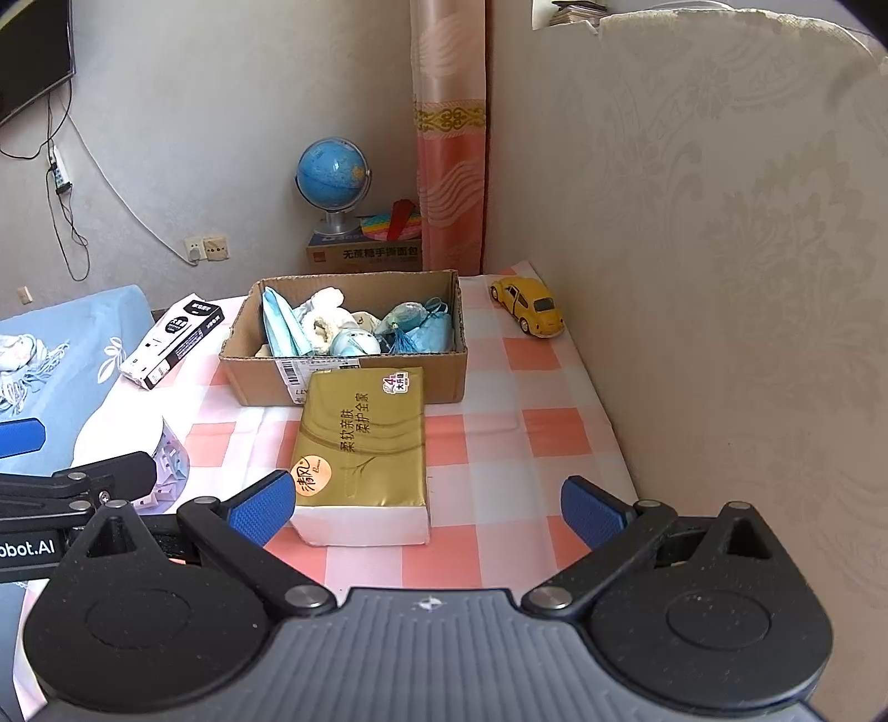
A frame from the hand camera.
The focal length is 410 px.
- Determine whether the yellow toy car near x=528, y=306 is narrower than 1 inch. Answer in JSON.
- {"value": false}
- In three-dimensional space, how far apart are the yellow toy car near x=528, y=306 and the gold tissue pack near x=364, y=450, in inches? No need to be exact. Answer in JSON.
- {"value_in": 11}
- Which one is more in the foreground, the black-and-white pen box near x=172, y=342 or the open cardboard box near x=250, y=378? Answer in JSON.
- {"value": "open cardboard box"}
- Given the yellow toy car near x=528, y=306 and the gold tissue pack near x=364, y=450, return the one closer to the camera. Answer in JSON.
- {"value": "gold tissue pack"}
